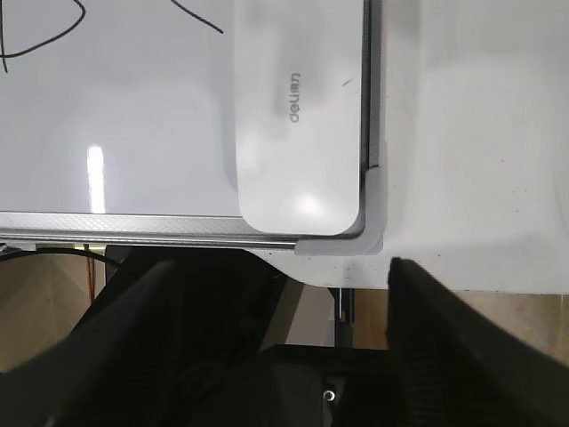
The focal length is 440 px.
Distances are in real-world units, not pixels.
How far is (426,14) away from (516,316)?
0.600 feet

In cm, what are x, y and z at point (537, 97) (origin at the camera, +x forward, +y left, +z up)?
(23.5, -13.4, 5.3)

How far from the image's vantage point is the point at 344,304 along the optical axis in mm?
277

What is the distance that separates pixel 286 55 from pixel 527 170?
146mm

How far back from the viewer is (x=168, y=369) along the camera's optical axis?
0.358 feet

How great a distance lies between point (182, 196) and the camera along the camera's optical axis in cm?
25.9

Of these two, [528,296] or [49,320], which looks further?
[49,320]

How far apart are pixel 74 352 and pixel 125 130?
0.204m

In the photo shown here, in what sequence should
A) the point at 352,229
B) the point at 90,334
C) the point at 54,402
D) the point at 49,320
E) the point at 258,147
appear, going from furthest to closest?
the point at 49,320 → the point at 352,229 → the point at 258,147 → the point at 90,334 → the point at 54,402

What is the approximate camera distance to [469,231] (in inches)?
9.86

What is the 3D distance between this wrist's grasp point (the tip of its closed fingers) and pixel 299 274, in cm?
14.7

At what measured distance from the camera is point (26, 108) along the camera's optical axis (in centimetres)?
26.9

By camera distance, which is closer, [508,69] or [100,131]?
[508,69]

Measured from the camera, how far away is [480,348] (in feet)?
0.250

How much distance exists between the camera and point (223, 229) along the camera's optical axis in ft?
0.837

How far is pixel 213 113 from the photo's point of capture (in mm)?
250

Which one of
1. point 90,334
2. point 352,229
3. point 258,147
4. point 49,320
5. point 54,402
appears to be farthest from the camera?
point 49,320

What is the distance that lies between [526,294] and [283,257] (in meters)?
0.142

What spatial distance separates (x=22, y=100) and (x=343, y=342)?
25.1 cm

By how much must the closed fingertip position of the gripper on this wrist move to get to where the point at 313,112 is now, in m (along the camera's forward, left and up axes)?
(0.087, -0.014, 0.066)

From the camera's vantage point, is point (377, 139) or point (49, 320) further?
point (49, 320)

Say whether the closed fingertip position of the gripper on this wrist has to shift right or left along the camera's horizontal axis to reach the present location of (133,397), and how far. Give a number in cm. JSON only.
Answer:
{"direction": "left", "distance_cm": 2.9}

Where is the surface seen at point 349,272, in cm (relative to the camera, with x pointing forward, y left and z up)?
(26.3, -3.8, -4.5)

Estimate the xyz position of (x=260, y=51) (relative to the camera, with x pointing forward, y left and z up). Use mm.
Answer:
(212, 13, 71)

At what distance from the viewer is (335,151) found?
0.686ft

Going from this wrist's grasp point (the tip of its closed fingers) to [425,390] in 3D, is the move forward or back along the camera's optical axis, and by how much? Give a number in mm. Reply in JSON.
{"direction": "back", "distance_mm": 27}
